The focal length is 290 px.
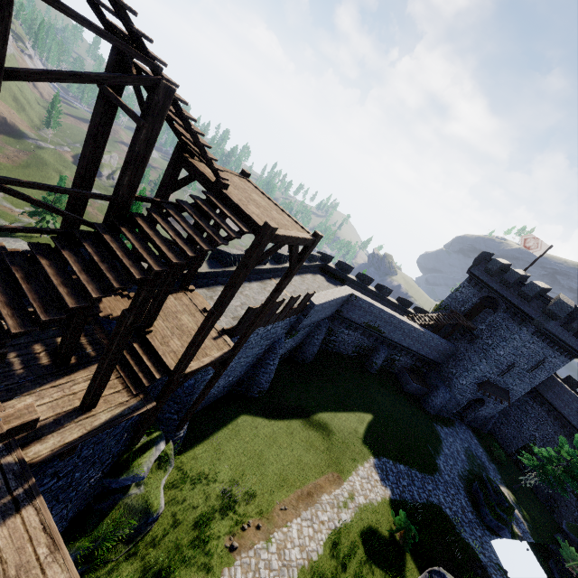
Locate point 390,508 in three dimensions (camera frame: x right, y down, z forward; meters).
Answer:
(6.53, 14.07, 18.56)

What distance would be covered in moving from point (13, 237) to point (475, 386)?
61521mm

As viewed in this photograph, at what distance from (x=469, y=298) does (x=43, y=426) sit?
129 ft

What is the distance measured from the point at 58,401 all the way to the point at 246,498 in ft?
37.5

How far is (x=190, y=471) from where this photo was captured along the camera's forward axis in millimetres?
14281

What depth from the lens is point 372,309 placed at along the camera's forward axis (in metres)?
28.3

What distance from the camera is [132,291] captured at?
1220 centimetres

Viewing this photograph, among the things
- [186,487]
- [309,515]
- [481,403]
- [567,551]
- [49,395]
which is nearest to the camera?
[49,395]

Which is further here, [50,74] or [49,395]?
[49,395]

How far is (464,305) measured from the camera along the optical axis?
35.0m

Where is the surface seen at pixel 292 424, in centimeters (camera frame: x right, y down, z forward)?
(24, 1019, 2166)

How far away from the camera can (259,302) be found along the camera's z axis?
1789 centimetres

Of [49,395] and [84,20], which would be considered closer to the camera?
[84,20]

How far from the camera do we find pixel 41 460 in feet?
21.6

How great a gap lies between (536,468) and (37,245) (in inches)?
1601

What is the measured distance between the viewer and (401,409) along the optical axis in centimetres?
2923

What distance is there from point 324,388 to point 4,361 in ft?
79.9

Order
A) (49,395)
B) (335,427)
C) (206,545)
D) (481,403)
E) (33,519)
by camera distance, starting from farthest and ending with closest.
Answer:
(481,403), (335,427), (206,545), (49,395), (33,519)

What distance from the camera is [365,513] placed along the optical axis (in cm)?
1717

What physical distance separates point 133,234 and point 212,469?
14355 millimetres

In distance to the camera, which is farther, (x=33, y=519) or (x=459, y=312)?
(x=459, y=312)

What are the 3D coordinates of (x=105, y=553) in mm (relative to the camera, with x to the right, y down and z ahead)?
(-6414, 9219, 10086)

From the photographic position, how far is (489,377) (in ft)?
104
